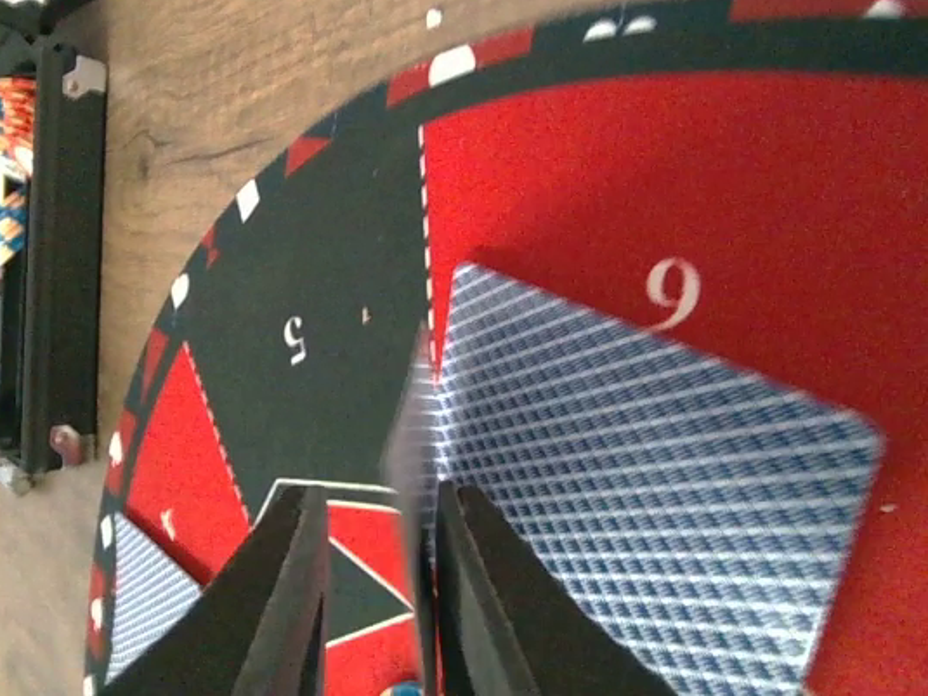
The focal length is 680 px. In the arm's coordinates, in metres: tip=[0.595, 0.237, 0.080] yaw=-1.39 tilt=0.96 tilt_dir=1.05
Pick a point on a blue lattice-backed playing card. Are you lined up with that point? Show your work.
Blue lattice-backed playing card: at (687, 488)
Spot straight below the gripper: (380, 523)
Error right in the picture ≈ 0.021 m
Error up in the picture ≈ 0.001 m
Picture right, in the arm's axes = (cos(yaw), sin(yaw)) = (cos(-1.39), sin(-1.39)) = (0.180, -0.984)
Picture up, in the arm's axes = (-sin(yaw), cos(yaw)) = (0.984, 0.180)
Move = error right * picture right + error up * picture up = 0.021 * (0.180, -0.984) + 0.001 * (0.984, 0.180) = (0.005, -0.020) m
Goal = tip + move = (0.595, 0.237) + (0.005, -0.020) = (0.600, 0.217) m
Length of the move = sqrt(0.005^2 + (-0.020)^2) = 0.021 m
Lined up (within 0.02 m)? 0.021 >= 0.02, so no
